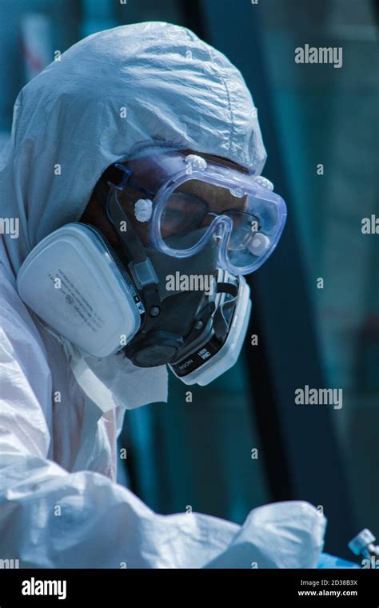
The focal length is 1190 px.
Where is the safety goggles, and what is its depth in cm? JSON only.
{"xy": [201, 209], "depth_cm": 96.1}
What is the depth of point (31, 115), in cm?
94.5
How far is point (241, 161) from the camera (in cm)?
98.8
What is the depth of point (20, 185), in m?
0.940
